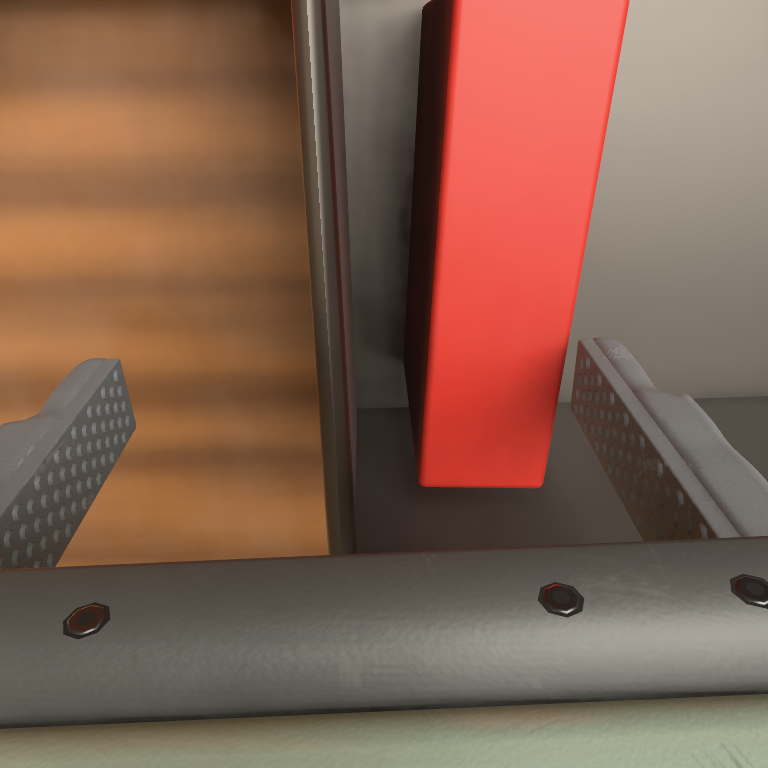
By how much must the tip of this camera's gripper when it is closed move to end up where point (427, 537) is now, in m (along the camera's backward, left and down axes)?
(-0.027, -0.021, 0.045)

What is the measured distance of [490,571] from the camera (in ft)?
0.241

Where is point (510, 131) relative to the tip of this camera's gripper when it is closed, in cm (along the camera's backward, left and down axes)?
(2.6, -3.5, -5.3)

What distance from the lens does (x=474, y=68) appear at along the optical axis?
0.433 feet

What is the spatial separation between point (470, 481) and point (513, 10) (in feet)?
0.369

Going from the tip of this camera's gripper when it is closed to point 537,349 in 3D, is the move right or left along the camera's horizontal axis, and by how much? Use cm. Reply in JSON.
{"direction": "right", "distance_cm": 4.6}

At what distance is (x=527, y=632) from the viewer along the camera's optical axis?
0.217 ft

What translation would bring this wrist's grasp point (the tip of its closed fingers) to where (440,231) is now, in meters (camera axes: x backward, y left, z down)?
(0.016, -0.021, -0.034)

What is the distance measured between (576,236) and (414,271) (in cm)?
6.6

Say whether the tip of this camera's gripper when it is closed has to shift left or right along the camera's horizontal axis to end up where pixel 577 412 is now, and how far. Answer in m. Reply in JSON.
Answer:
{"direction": "right", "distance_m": 0.056}

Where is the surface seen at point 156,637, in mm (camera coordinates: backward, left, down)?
(-67, 23, 26)

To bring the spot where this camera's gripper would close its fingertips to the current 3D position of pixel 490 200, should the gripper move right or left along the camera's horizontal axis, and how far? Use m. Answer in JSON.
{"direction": "right", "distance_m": 0.032}

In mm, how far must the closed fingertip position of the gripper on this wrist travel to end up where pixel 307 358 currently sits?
92

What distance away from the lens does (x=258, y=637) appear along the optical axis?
0.067 metres

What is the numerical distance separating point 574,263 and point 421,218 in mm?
51

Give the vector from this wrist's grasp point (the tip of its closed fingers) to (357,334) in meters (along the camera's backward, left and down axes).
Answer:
(-0.081, 0.002, -0.018)

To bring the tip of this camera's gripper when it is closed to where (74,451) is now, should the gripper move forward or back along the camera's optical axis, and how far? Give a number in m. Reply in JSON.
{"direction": "back", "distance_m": 0.032}

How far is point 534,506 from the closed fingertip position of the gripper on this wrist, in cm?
7.7

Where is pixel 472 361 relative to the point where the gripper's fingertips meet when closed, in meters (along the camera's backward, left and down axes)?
(0.001, -0.030, -0.005)

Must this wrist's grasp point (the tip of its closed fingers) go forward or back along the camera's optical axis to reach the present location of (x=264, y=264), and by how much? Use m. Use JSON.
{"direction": "forward", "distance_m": 0.071}
